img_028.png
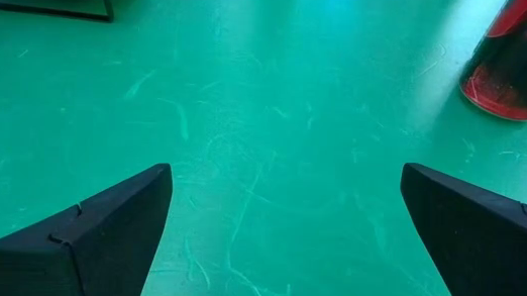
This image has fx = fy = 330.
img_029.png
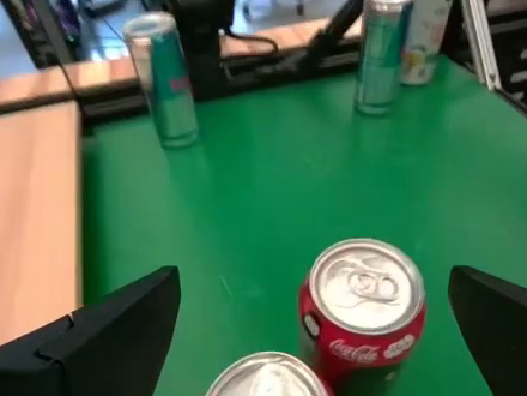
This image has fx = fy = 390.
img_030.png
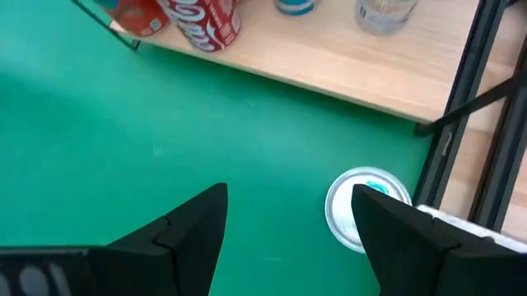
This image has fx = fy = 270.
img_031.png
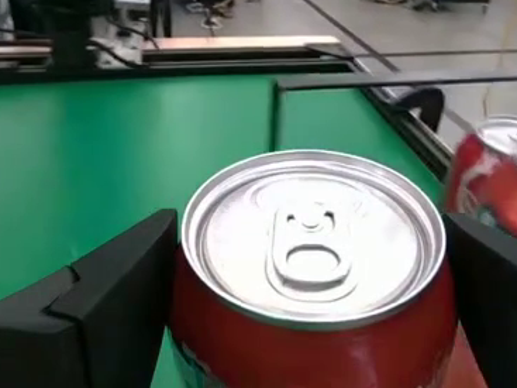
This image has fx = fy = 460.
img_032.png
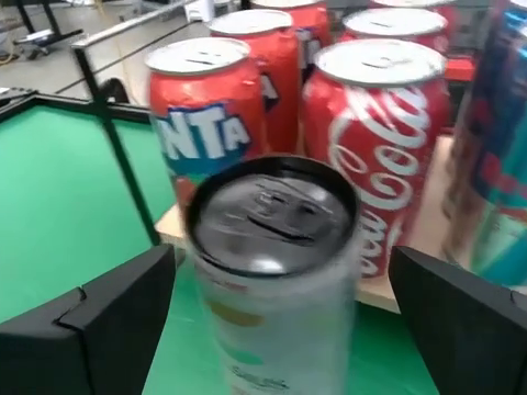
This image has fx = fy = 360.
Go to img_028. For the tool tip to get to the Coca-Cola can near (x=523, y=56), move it twenty centimetres right, two centimetres up and sixteen centimetres forward.
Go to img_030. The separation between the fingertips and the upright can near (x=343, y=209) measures seven centimetres.
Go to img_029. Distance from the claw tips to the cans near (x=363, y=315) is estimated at nine centimetres.
